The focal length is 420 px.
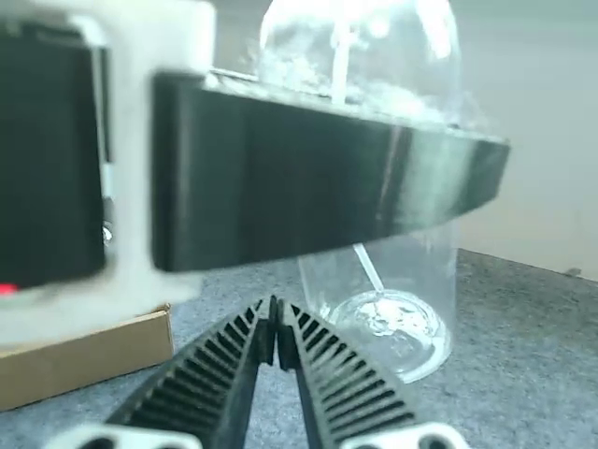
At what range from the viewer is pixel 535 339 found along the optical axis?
0.321 metres

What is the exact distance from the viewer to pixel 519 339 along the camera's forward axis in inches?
12.64

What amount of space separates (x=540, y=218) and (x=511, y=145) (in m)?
0.076

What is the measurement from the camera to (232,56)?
503 mm

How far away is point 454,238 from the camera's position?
0.449m

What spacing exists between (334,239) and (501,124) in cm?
38.3

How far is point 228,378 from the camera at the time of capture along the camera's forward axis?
0.309 feet

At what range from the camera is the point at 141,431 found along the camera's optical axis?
73mm

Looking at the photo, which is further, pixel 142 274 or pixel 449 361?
pixel 449 361

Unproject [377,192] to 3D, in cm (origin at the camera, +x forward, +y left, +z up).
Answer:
(6.6, -1.1, 0.5)

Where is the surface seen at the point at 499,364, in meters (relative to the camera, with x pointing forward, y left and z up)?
(0.296, -0.133, -0.097)

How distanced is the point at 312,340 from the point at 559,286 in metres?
0.361

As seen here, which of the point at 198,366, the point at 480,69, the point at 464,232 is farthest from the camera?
the point at 464,232

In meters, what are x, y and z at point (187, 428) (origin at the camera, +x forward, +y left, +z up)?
(0.077, 0.022, -0.037)

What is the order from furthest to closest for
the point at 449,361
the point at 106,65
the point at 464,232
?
the point at 464,232
the point at 449,361
the point at 106,65

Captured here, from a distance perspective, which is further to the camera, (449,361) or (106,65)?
(449,361)

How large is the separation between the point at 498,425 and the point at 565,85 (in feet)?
0.915

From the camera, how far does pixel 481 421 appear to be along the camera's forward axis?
0.252 meters

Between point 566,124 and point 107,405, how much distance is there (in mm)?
411

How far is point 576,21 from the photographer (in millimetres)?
337

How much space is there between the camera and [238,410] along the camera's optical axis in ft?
0.297

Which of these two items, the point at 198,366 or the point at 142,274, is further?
the point at 198,366

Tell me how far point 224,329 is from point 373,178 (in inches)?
2.54
